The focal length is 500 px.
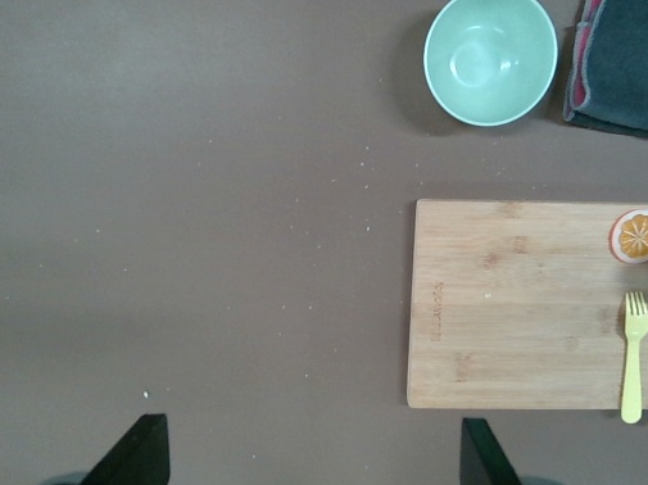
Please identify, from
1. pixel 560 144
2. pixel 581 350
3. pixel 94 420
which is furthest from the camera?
pixel 94 420

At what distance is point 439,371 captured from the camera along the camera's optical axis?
0.547 m

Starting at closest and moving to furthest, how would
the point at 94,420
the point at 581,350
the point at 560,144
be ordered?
the point at 560,144, the point at 581,350, the point at 94,420

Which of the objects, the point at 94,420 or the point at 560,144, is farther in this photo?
the point at 94,420

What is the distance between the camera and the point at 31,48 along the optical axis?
50.7 cm

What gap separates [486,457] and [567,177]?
45.8 centimetres

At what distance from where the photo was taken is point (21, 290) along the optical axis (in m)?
0.566

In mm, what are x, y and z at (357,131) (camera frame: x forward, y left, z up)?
(508, -35, 113)

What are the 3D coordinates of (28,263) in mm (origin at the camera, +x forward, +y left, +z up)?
(558, 322, -23)

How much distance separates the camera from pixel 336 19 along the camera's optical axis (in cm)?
48.5

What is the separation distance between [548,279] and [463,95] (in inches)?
8.37

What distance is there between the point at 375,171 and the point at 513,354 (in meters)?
0.254

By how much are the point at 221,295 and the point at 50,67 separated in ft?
0.941

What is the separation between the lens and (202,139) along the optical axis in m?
0.518

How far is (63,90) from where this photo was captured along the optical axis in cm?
51.4

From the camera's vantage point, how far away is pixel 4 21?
0.502 meters

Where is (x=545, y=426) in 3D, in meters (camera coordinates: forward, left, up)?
(0.570, -0.264, -0.219)

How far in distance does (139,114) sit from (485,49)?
1.149ft

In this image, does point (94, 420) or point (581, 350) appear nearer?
point (581, 350)

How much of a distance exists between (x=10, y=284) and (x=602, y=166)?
0.652 metres

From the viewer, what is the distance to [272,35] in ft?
1.613

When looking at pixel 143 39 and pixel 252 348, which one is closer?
pixel 143 39

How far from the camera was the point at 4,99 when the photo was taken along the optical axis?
20.45 inches
